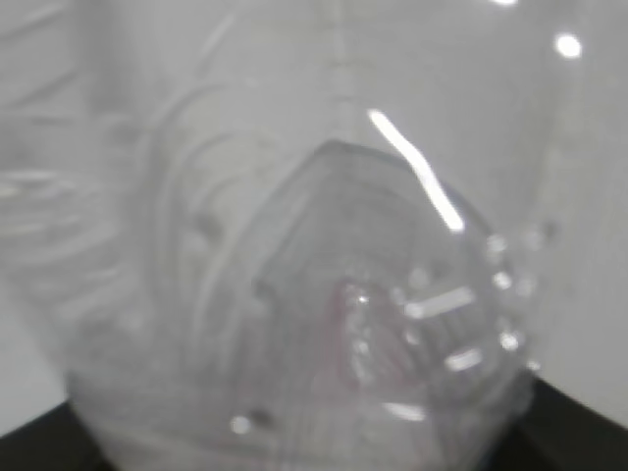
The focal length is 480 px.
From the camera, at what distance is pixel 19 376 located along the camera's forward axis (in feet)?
0.970
